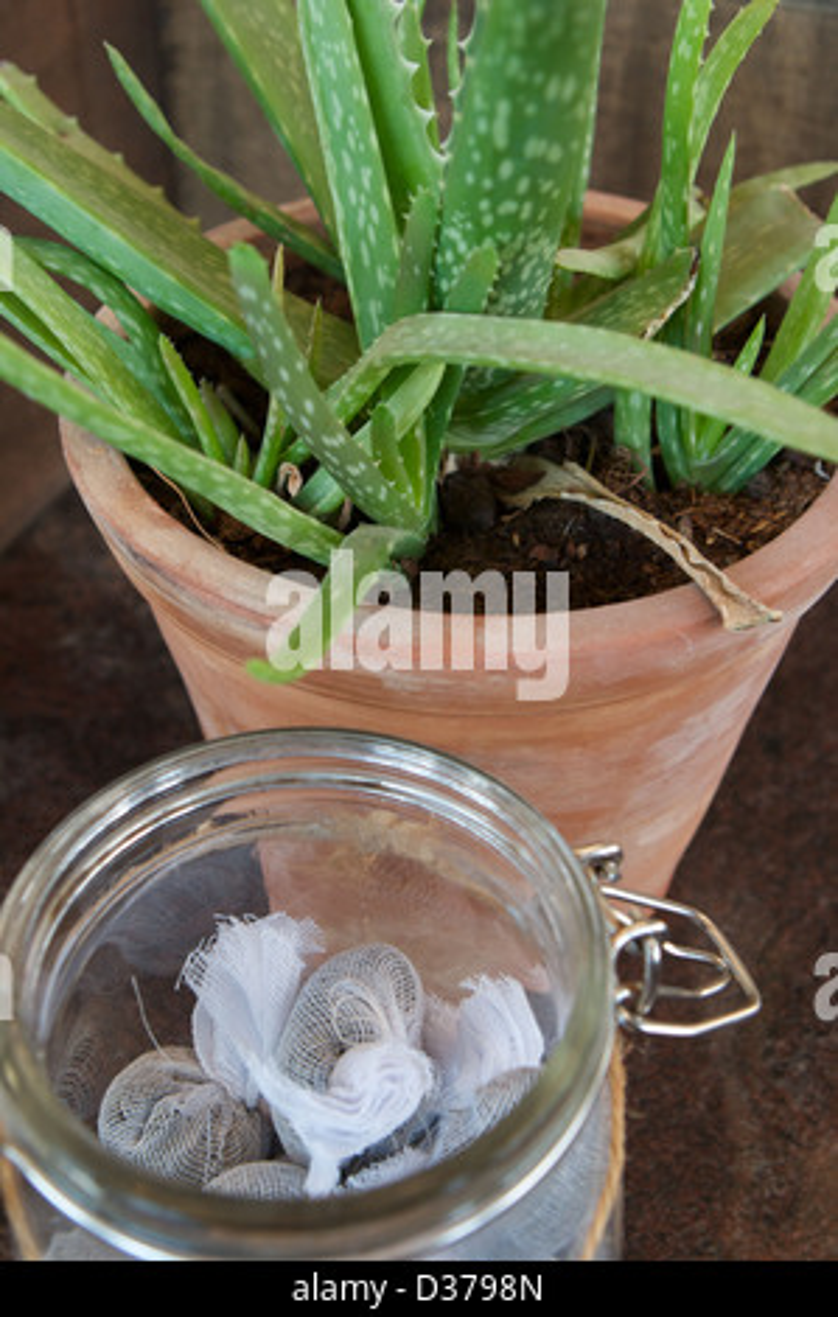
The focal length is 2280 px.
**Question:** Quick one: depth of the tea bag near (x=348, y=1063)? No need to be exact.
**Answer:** 337 mm

